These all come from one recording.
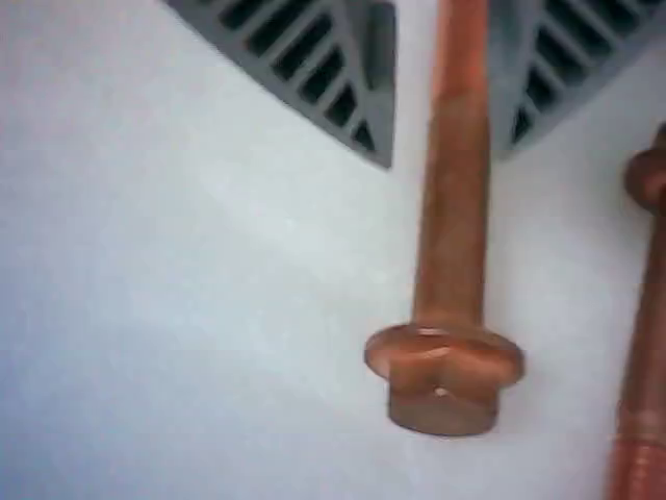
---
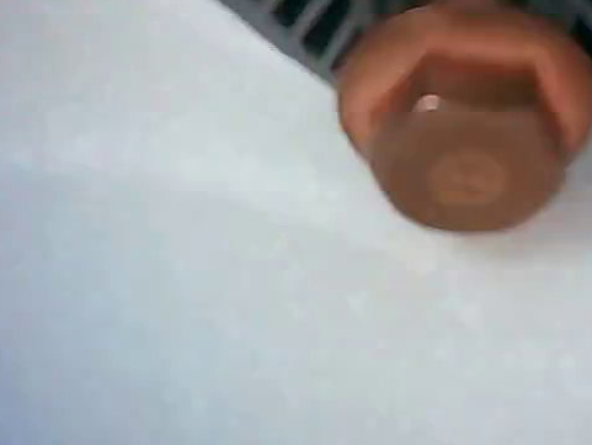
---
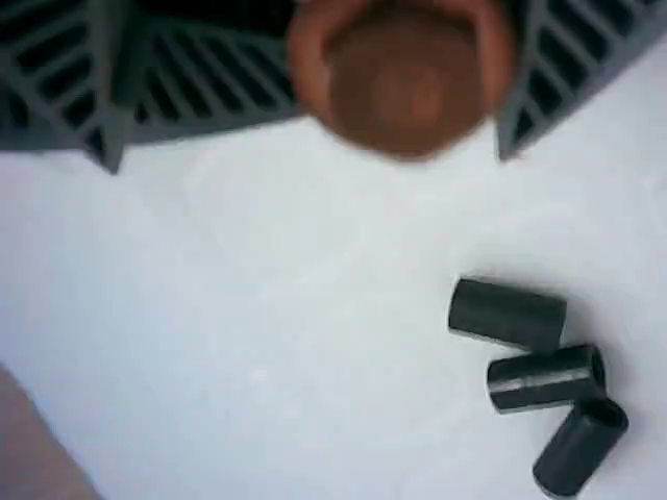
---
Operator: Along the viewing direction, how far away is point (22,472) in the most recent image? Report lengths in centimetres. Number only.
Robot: 21
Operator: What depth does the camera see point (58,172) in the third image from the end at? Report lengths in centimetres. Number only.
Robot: 15
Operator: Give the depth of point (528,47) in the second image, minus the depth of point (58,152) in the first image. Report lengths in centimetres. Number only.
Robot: -8
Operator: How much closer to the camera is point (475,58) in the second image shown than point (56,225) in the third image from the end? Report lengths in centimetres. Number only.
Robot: 9
